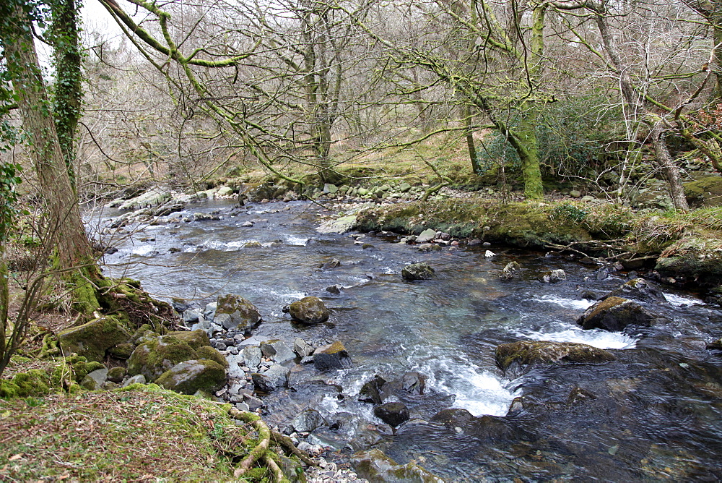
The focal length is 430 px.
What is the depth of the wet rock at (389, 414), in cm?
449.2
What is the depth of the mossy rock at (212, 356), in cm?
525.8
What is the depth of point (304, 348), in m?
6.05
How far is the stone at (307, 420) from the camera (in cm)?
441.4
